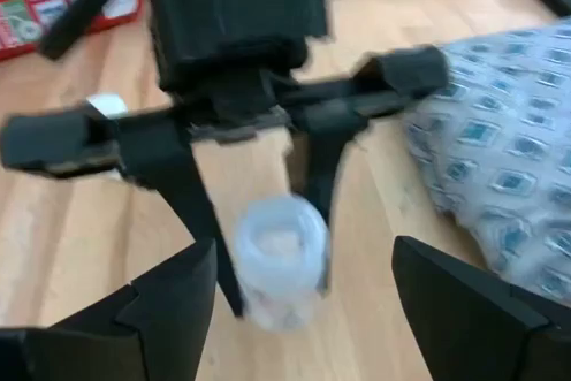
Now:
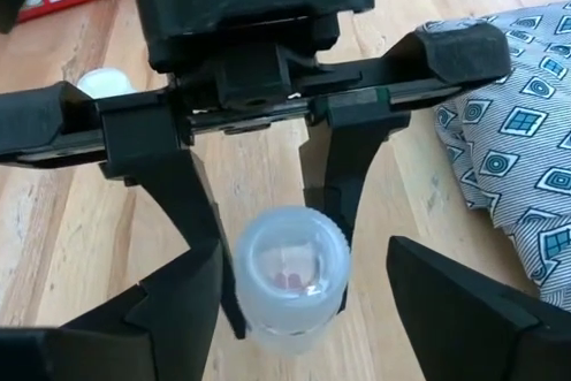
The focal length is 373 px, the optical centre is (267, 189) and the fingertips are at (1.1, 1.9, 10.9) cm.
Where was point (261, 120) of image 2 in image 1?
[249, 129]
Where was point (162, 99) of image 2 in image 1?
[167, 114]
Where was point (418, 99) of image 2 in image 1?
[379, 108]
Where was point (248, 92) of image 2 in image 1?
[239, 105]
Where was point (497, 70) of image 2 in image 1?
[438, 81]
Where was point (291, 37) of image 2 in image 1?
[272, 61]
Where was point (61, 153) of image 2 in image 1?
[80, 163]
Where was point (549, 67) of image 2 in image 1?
[497, 85]
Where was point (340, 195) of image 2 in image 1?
[319, 191]
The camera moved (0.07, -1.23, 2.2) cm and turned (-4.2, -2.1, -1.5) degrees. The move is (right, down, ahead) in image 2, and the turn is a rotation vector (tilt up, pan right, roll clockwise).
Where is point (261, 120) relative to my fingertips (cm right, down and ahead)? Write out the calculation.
Same point in image 1: (249, 129)
Lens distortion: small
With the camera's turn undone = (249, 129) rotated by (4.2, 2.1, 1.5) degrees = (264, 100)
Shift in y = 100 - 120 = -20 px
Pixels from centre = 100 - 189 = -89 px
Depth = (focal length * move down - pixels from centre * move ahead) / shift = (373 * (-1.23) - (-89) * 2.2) / (-20) = (-458.79 - (-195.8)) / (-20) = -262.99 / (-20) = 13.1 cm
Right of the camera = (x - centre x) * depth / focal length = (261 - 267) * 13.1 / 373 = -0.2 cm
Down from the camera = (y - centre y) * depth / focal length = (120 - 189) * 13.1 / 373 = -2.4 cm
Offset = (right, down, depth) - fingertips = (-0.2, -2.4, 13.1) - (1.1, 1.9, 10.9) = (-1.3, -4.3, 2.2) cm
Is that point where the fingertips would close? no
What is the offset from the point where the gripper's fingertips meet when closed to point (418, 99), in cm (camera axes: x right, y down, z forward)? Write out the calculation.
Same point in image 1: (379, 108)
Lens distortion: small
With the camera's turn undone = (379, 108) rotated by (4.2, 2.1, 1.5) degrees = (399, 81)
Shift in x = 399 - 418 = -19 px
Pixels from centre = 399 - 267 = 132 px
Depth = (focal length * move right - pixels from centre * move ahead) / shift = (373 * 0.07 - 132 * 2.2) / (-19) = (26.11 - 290.4) / (-19) = -264.29 / (-19) = 13.9 cm
Right of the camera = (x - centre x) * depth / focal length = (418 - 267) * 13.9 / 373 = 5.6 cm
Down from the camera = (y - centre y) * depth / focal length = (99 - 189) * 13.9 / 373 = -3.4 cm
Offset = (right, down, depth) - fingertips = (5.6, -3.4, 13.9) - (1.1, 1.9, 10.9) = (4.5, -5.3, 3.0) cm
Is that point where the fingertips would close? no
